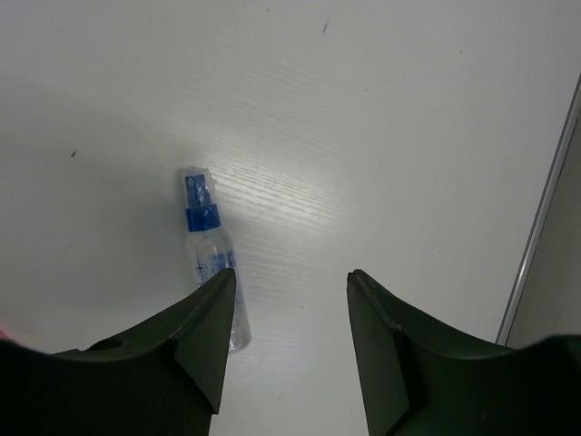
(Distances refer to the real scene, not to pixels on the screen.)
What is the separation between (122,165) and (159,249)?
63 millimetres

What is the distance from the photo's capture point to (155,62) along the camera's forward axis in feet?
0.785

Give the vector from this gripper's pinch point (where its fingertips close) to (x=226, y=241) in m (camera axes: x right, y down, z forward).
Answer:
(-0.047, -0.008, 0.102)

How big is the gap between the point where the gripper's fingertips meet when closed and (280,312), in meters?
0.151

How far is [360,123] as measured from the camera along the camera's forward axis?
0.954 feet

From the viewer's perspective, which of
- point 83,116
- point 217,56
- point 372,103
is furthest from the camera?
point 372,103

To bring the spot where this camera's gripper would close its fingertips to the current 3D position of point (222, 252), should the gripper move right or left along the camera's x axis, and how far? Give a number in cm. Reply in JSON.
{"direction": "left", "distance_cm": 4.9}

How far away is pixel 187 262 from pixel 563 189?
42.1cm

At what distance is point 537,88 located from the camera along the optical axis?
0.343 metres

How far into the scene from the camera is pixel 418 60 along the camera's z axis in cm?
29.9

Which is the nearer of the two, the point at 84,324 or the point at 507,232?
the point at 84,324

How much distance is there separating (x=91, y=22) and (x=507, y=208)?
37.8 cm

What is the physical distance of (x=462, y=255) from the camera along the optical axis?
1.117 ft

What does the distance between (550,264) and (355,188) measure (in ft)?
0.917

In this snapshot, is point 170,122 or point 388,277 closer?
point 170,122

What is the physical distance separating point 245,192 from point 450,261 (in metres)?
0.205

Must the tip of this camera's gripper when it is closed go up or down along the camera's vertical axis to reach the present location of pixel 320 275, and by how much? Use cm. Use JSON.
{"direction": "down", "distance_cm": 2.3}

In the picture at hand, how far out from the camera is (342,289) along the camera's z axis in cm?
30.5

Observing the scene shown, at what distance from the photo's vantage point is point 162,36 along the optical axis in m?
0.239

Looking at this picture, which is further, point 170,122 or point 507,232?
point 507,232

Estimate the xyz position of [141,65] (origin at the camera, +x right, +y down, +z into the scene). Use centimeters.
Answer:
(-10.4, -10.5, 23.7)

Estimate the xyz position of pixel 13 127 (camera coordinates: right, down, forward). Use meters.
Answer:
(-0.177, -0.059, 0.220)

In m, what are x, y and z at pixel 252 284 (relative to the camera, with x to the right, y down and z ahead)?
(-0.035, 0.049, 0.281)

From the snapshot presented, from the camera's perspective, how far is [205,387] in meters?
0.097

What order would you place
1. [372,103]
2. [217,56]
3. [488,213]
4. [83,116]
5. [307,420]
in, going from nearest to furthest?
[83,116]
[217,56]
[372,103]
[307,420]
[488,213]

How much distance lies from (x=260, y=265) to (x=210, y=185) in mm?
75

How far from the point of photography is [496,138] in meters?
0.335
